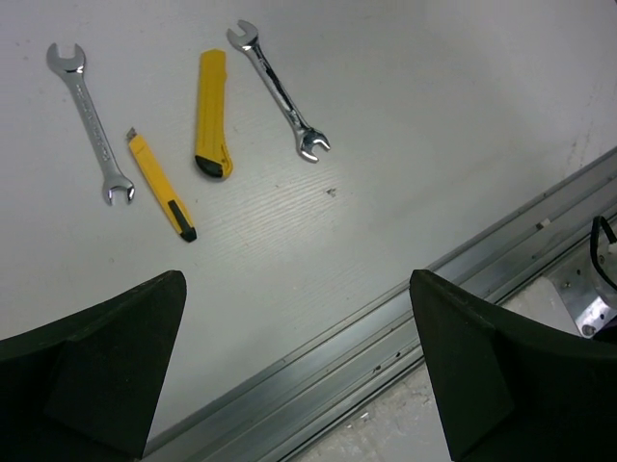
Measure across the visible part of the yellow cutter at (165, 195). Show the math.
Real size ≈ 10.8 cm
Endpoints: (128, 132), (193, 240)
Size in the image = √((193 - 128)² + (240 - 132)²) = 126 px
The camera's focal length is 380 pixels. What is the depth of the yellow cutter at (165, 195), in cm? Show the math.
Depth = focal length × real size / size in the image = 380 × 10.8 / 126 = 32.6 cm
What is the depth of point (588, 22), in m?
0.51
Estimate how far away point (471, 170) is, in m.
0.42
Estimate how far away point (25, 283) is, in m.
0.29
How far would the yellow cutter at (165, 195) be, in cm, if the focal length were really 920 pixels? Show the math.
Depth = focal length × real size / size in the image = 920 × 10.8 / 126 = 78.9 cm
